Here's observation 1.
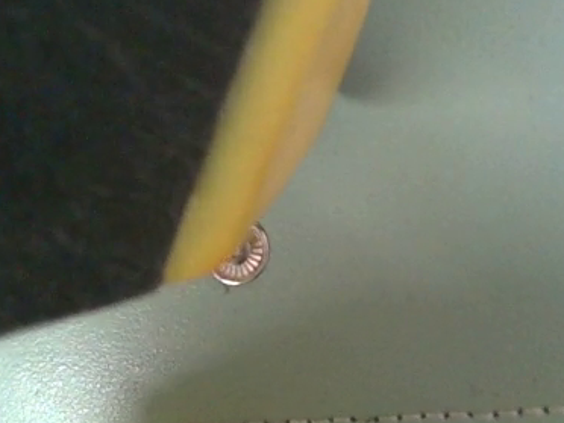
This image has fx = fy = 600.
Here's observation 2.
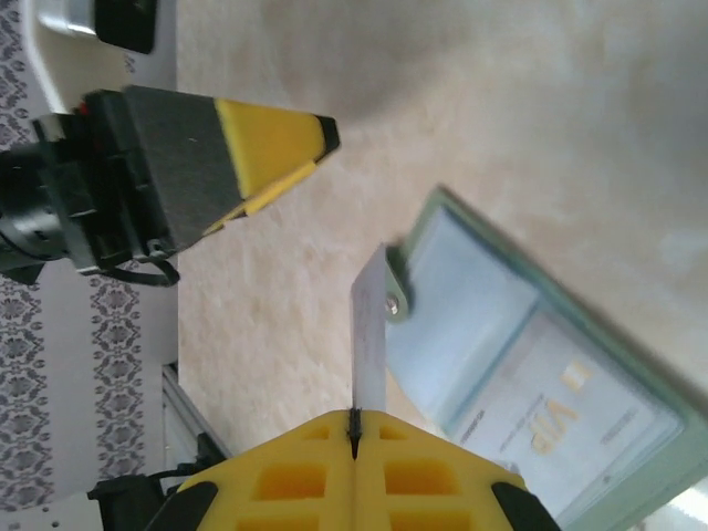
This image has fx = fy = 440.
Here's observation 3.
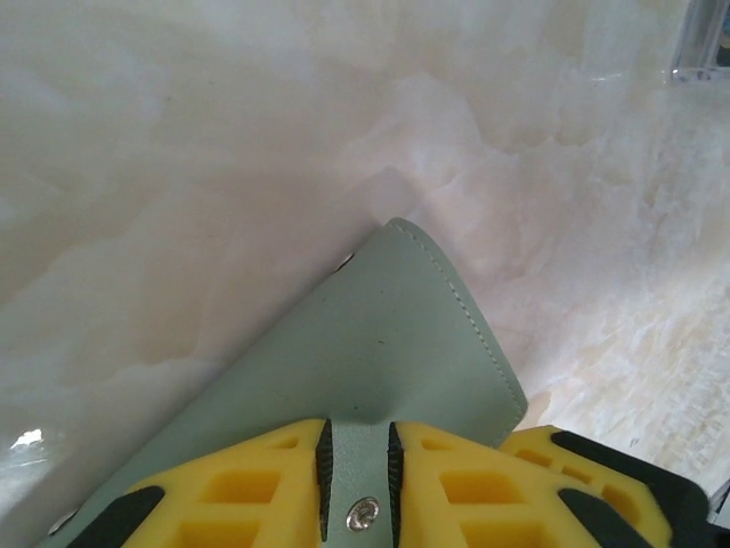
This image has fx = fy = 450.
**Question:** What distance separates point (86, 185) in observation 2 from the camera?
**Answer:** 15.5 cm.

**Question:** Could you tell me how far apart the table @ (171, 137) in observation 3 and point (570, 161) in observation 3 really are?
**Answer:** 12.3 cm.

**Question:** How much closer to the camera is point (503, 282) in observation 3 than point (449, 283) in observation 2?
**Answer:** 7.5 cm.

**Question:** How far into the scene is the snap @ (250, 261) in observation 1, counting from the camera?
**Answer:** 7.7 cm.

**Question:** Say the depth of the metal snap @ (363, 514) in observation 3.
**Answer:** 10.7 cm.

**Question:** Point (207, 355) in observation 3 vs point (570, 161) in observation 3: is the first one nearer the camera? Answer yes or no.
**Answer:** Yes.

